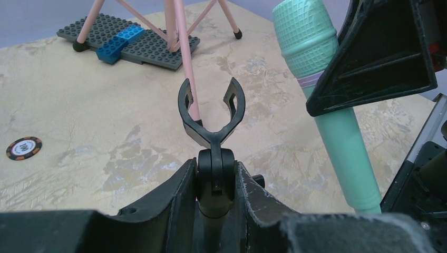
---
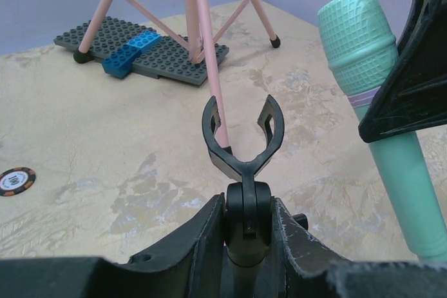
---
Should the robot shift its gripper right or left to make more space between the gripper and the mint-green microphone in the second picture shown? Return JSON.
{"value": "left"}
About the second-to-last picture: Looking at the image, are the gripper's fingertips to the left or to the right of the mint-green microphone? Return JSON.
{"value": "left"}
